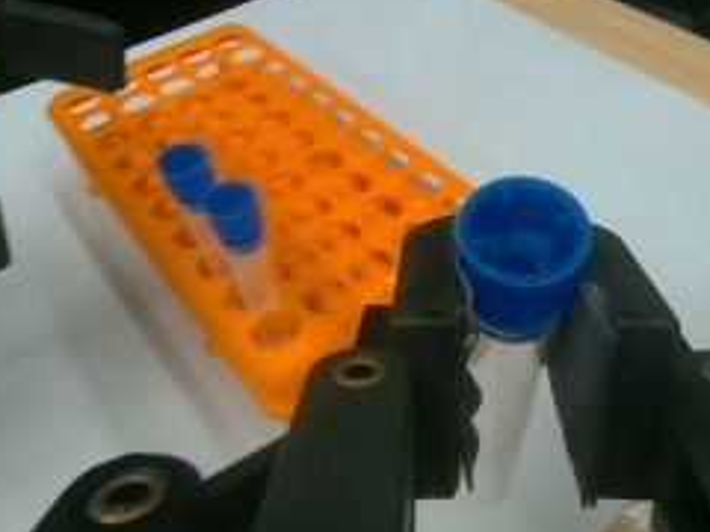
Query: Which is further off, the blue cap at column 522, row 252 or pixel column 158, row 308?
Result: Pixel column 158, row 308
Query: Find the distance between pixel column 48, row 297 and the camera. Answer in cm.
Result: 34.1 cm
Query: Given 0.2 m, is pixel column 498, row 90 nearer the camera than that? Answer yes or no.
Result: No
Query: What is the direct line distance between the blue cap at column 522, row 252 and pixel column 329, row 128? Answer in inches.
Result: 10.0 in
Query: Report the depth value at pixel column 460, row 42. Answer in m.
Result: 0.452 m
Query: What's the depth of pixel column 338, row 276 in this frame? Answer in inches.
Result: 10.2 in
